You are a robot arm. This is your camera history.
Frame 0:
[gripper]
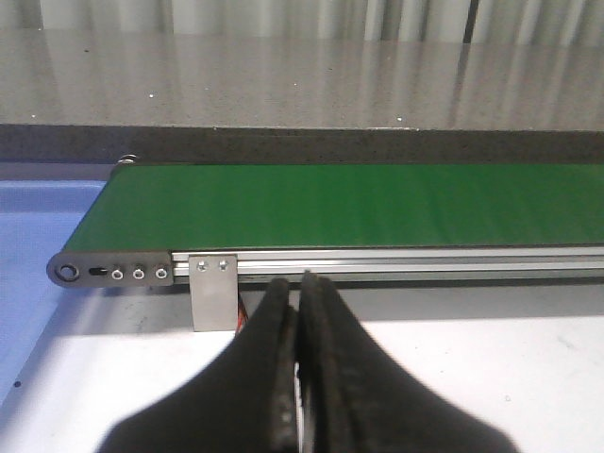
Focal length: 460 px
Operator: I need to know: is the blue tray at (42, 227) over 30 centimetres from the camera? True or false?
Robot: true
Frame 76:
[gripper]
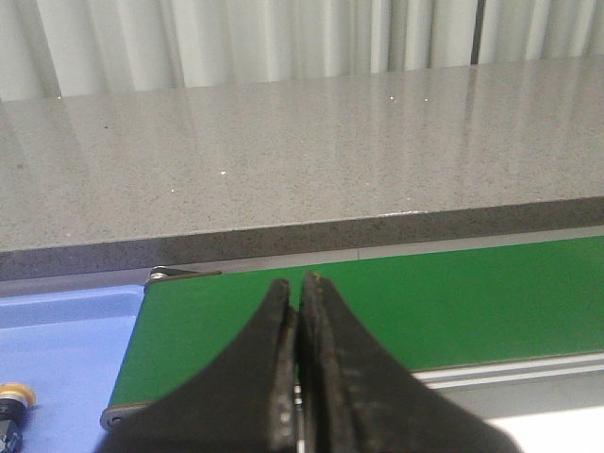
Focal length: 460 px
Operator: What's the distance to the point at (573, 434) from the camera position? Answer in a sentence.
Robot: Relative to the camera, the point at (573, 434) sits at a depth of 38.3 centimetres.
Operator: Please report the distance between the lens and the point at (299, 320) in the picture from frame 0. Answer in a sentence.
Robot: The point at (299, 320) in the picture from frame 0 lies at roughly 11.6 centimetres from the camera.
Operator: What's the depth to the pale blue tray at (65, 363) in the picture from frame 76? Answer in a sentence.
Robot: The pale blue tray at (65, 363) in the picture from frame 76 lies at roughly 48.4 centimetres from the camera.
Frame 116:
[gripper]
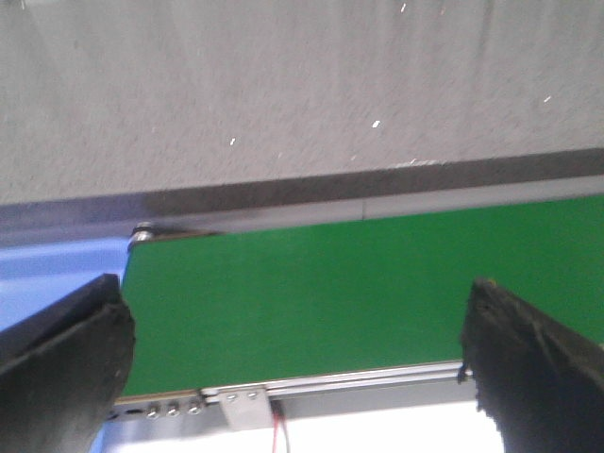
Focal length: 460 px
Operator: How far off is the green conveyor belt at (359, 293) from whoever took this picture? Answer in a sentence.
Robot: The range from the camera to the green conveyor belt at (359, 293) is 37.5 centimetres.
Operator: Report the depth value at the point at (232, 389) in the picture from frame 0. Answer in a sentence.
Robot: The point at (232, 389) in the picture from frame 0 has a depth from the camera of 6.9 centimetres.
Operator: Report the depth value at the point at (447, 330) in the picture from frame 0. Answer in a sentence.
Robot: Along the camera's viewing axis, the point at (447, 330) in the picture from frame 0 is 36.2 centimetres out.
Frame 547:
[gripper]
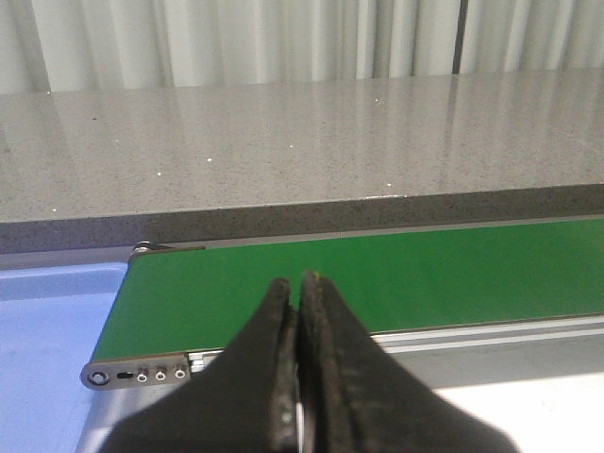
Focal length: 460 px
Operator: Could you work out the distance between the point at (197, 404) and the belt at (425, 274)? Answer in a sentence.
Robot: Measured point to point, the point at (197, 404) and the belt at (425, 274) are 40.3 centimetres apart.
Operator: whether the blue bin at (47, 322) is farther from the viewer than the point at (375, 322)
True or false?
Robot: true
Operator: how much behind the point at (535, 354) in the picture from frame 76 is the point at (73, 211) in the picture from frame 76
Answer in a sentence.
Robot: From the viewpoint, the point at (73, 211) in the picture from frame 76 is farther than the point at (535, 354) in the picture from frame 76 by approximately 20.9 centimetres.
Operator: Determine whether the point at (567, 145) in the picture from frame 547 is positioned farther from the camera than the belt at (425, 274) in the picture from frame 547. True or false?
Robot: true
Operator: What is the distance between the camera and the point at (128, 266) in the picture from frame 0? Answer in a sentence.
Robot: The z-distance from the camera to the point at (128, 266) in the picture from frame 0 is 31.7 centimetres.
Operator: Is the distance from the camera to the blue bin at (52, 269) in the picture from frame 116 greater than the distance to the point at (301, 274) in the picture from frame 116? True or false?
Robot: true
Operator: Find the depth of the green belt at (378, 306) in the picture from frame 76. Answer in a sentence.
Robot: Along the camera's viewing axis, the green belt at (378, 306) in the picture from frame 76 is 42.7 centimetres out.
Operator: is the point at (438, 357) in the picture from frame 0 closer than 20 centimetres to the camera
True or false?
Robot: false
